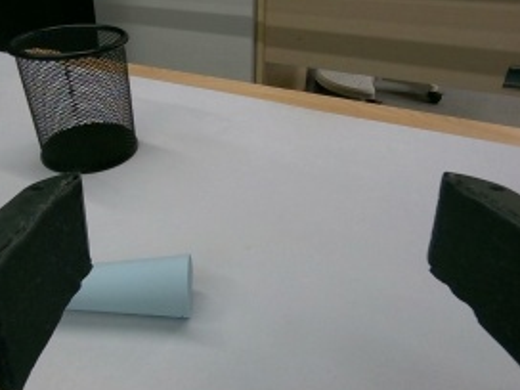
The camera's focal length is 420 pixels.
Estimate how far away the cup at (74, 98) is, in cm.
31.1
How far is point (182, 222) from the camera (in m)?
0.279
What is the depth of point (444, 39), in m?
1.268
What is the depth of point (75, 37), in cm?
35.0
